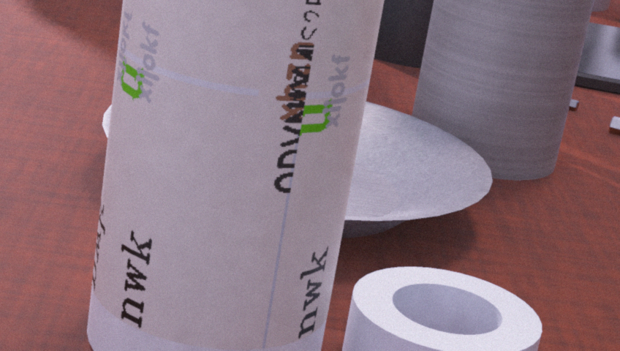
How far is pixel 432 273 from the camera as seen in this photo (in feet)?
1.30

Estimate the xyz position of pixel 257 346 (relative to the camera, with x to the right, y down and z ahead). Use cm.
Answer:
(-1.4, 4.4, 34.1)

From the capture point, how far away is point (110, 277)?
345 millimetres

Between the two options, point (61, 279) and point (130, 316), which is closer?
point (130, 316)

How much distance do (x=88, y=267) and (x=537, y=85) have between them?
21.8cm

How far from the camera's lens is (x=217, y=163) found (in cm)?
32.0

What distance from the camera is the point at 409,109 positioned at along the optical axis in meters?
0.62

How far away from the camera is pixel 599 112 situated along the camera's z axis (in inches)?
26.53

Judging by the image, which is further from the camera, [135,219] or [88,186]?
[88,186]

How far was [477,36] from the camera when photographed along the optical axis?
532 millimetres

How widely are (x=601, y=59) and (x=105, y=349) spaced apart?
0.47 metres

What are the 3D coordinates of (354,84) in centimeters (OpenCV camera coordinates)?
(1.1, -2.3, 32.9)

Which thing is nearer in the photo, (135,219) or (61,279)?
(135,219)

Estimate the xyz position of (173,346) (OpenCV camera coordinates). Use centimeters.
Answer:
(-3.5, 4.4, 33.8)

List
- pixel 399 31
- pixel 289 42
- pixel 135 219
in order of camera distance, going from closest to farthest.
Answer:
pixel 289 42, pixel 135 219, pixel 399 31

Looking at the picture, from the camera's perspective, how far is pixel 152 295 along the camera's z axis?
33.6cm

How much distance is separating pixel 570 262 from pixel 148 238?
0.642ft

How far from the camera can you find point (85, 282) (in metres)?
0.40

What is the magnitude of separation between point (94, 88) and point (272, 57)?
27.9cm

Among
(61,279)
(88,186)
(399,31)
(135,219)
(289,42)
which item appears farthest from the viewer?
(399,31)

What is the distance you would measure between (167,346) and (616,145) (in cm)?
34.2

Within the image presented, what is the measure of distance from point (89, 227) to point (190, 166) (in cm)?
12.3

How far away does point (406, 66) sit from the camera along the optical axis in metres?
0.70
